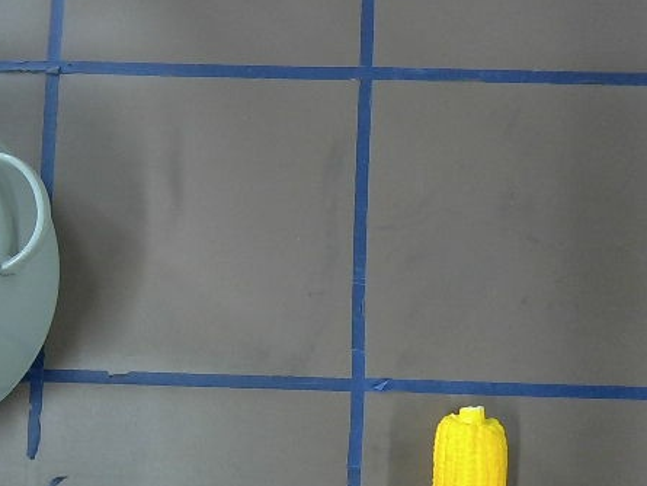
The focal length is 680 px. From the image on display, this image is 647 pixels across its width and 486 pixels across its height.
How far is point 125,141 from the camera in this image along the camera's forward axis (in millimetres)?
516

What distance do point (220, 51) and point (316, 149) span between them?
0.105 m

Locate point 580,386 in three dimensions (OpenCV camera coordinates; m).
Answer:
(0.192, 0.107, 0.505)

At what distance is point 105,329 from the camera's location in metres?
0.505

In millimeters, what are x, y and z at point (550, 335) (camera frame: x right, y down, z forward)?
(170, 69, 508)

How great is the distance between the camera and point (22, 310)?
421mm

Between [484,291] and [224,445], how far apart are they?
0.227 metres

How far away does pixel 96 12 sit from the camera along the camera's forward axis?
0.524 m

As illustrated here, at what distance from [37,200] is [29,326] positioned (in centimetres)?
9.8

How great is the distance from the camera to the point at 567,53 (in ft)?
1.722

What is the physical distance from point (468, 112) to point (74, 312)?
1.099 ft

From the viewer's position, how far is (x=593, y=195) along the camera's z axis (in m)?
0.516

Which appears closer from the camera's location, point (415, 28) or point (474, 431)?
point (474, 431)

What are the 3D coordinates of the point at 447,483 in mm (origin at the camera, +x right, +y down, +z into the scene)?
(85, 166, 461)

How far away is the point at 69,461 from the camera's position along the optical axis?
0.496m

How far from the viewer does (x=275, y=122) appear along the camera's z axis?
1.702ft

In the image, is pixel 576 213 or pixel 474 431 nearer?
pixel 474 431

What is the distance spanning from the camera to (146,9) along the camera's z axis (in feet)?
1.721

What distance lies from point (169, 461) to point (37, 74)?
0.313 meters

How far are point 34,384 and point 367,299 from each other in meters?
0.260
